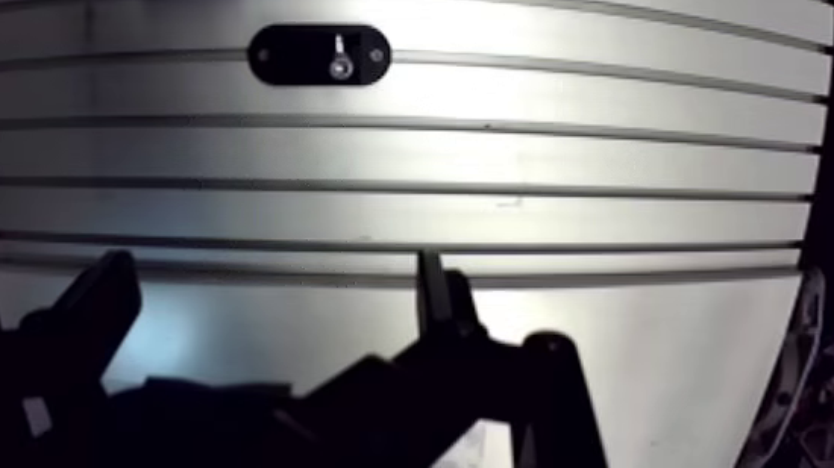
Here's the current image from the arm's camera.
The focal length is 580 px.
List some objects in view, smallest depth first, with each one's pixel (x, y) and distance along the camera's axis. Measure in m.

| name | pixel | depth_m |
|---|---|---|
| metal bolt | [341, 67] | 0.389 |
| black oval plate | [278, 55] | 0.405 |

